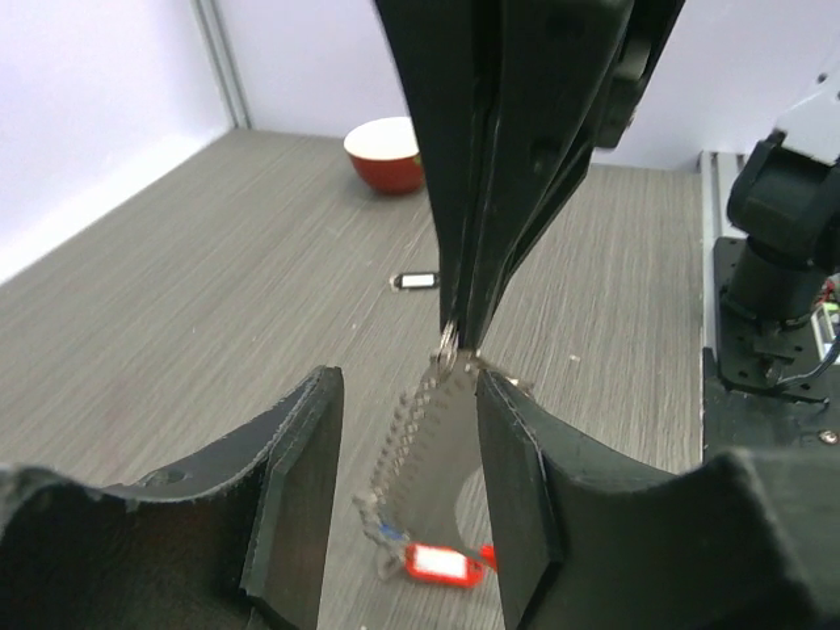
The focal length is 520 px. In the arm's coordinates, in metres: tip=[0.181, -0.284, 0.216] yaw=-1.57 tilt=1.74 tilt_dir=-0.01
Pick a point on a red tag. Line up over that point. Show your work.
Red tag: at (439, 567)
Where the gripper would land: below the picture
Error right in the picture ≈ -0.004 m
Error up in the picture ≈ 0.029 m
Picture right, in the arm's axes = (cos(yaw), sin(yaw)) = (cos(-1.57), sin(-1.57)) = (0.001, -1.000)
Picture up, in the arm's axes = (-sin(yaw), cos(yaw)) = (1.000, 0.001)
Move = error right × picture right + error up × picture up = -0.004 × (0.001, -1.000) + 0.029 × (1.000, 0.001) = (0.029, 0.004) m
Target = tip + move = (0.181, -0.284) + (0.029, 0.004) = (0.210, -0.280) m
Distance to move = √(0.029² + 0.004²) = 0.029 m
Lined up already (within 0.02 m)? 0.029 ≥ 0.02, so no
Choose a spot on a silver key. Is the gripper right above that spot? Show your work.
Silver key: at (444, 440)
Where the gripper would land: below the picture
Error right in the picture ≈ 0.008 m
Error up in the picture ≈ 0.021 m
Picture right, in the arm's axes = (cos(yaw), sin(yaw)) = (cos(-1.57), sin(-1.57)) = (0.001, -1.000)
Picture up, in the arm's axes = (-sin(yaw), cos(yaw)) = (1.000, 0.001)
Move = error right × picture right + error up × picture up = 0.008 × (0.001, -1.000) + 0.021 × (1.000, 0.001) = (0.021, -0.008) m
Target = tip + move = (0.181, -0.284) + (0.021, -0.008) = (0.202, -0.292) m
Distance to move = √(0.021² + (-0.008)²) = 0.022 m
Lined up (within 0.02 m)? 0.022 ≥ 0.02, so no
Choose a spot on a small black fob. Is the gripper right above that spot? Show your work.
Small black fob: at (416, 280)
Where the gripper would land: below the picture
Error right in the picture ≈ -0.016 m
Error up in the picture ≈ 0.306 m
Picture right, in the arm's axes = (cos(yaw), sin(yaw)) = (cos(-1.57), sin(-1.57)) = (0.001, -1.000)
Picture up, in the arm's axes = (-sin(yaw), cos(yaw)) = (1.000, 0.001)
Move = error right × picture right + error up × picture up = -0.016 × (0.001, -1.000) + 0.306 × (1.000, 0.001) = (0.306, 0.016) m
Target = tip + move = (0.181, -0.284) + (0.306, 0.016) = (0.487, -0.268) m
Distance to move = √(0.306² + 0.016²) = 0.306 m
Lined up (within 0.02 m)? 0.306 ≥ 0.02, so no
